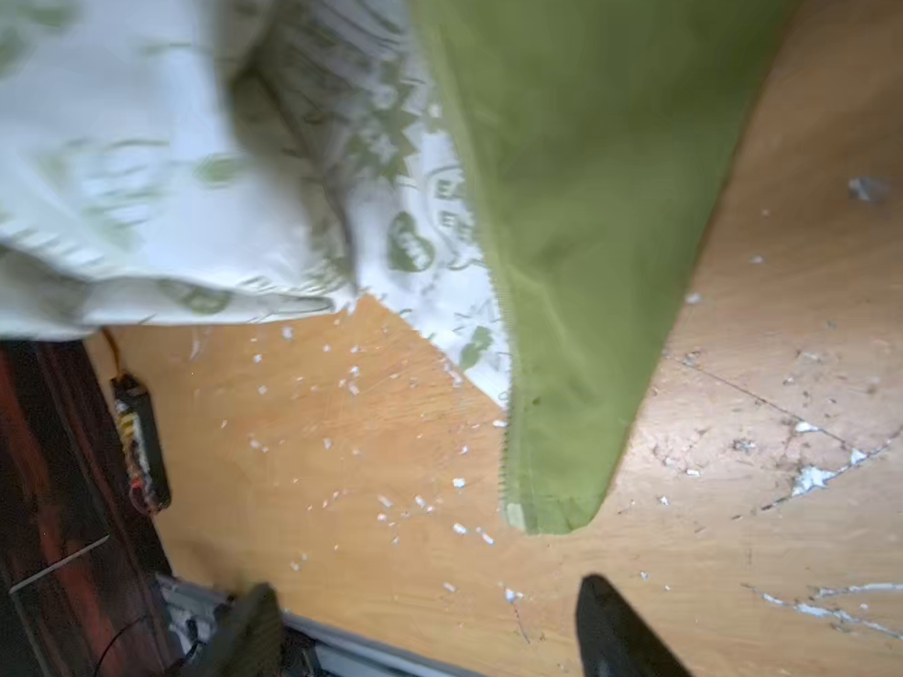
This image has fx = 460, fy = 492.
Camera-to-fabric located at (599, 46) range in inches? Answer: 6.1 inches
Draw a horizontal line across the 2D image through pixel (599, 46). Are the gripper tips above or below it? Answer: below
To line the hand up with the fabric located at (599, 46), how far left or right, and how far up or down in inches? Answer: 2.4 inches right; 4.0 inches up
